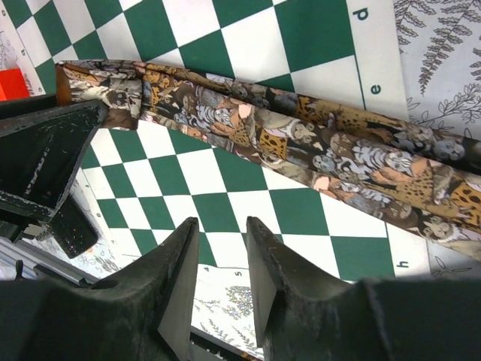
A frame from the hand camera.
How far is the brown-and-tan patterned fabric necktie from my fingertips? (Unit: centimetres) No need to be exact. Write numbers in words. ten centimetres
